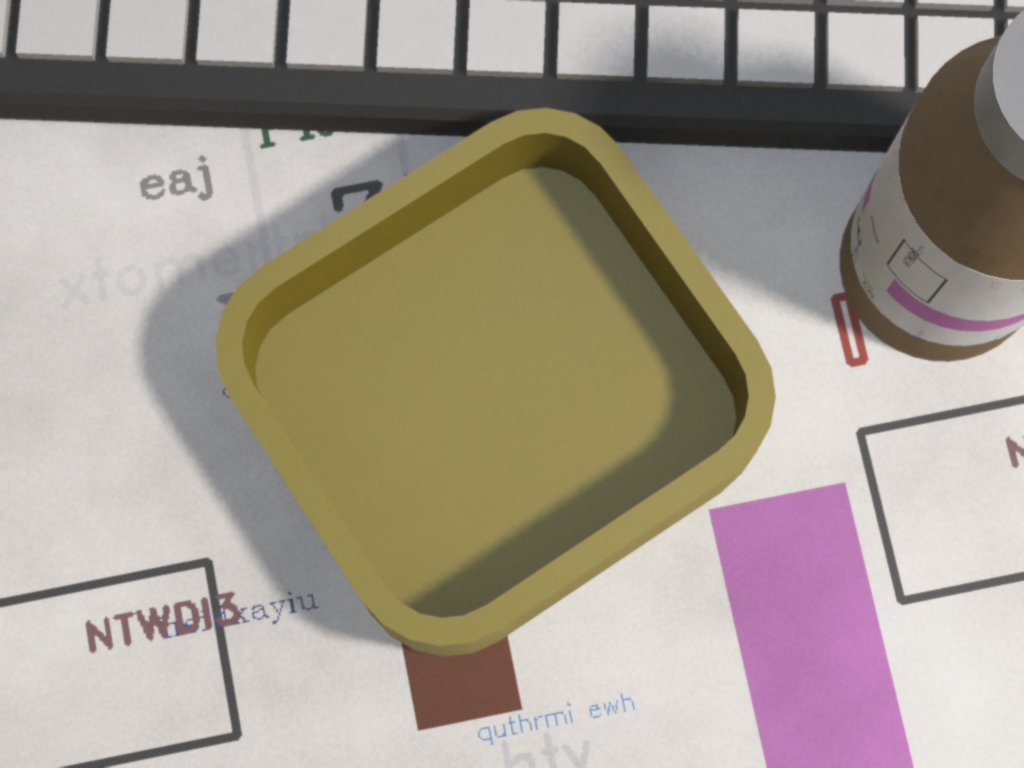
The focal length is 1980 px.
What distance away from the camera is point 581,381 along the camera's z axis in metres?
0.42

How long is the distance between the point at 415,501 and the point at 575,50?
101 mm

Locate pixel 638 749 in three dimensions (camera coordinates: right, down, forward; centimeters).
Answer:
(2.6, 7.4, 40.3)

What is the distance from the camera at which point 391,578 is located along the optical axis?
0.41 m

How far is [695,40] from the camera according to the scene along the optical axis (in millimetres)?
418

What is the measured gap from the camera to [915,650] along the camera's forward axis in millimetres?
408

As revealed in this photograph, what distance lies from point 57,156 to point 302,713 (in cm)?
13.2

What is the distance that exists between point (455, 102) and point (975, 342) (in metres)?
0.12

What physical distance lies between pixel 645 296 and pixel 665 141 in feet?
0.11

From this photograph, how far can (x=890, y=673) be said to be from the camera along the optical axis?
40.7 cm

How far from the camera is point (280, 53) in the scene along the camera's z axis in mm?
420

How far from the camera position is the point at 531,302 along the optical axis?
42.0cm

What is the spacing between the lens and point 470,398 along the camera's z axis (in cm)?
41.6

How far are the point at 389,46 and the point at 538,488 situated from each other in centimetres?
9.8

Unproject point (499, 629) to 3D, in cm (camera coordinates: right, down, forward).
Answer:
(-0.2, 4.8, 38.3)

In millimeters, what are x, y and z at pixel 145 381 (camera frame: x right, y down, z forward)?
(-78, -1, 419)

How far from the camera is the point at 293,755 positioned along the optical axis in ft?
1.32

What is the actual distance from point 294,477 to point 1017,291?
0.14 meters
